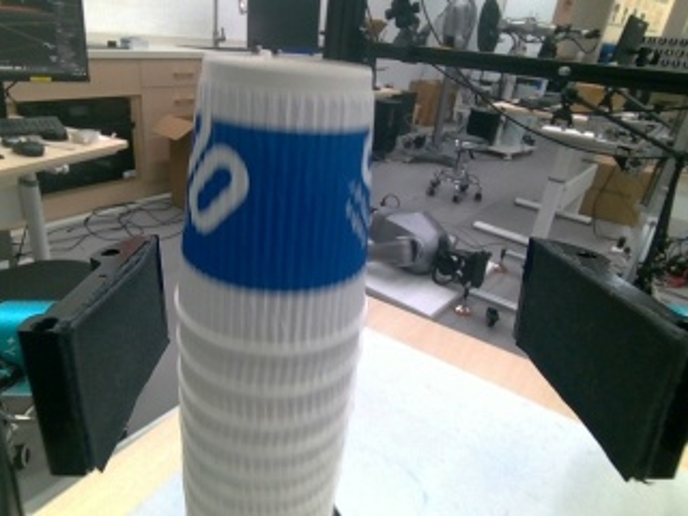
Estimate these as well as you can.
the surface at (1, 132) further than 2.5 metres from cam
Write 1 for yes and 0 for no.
0

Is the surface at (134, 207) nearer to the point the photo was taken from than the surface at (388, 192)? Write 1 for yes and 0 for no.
1

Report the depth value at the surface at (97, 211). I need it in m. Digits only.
2.49

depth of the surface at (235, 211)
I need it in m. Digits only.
0.14

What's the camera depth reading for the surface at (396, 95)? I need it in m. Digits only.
4.39

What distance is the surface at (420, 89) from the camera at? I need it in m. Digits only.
4.98

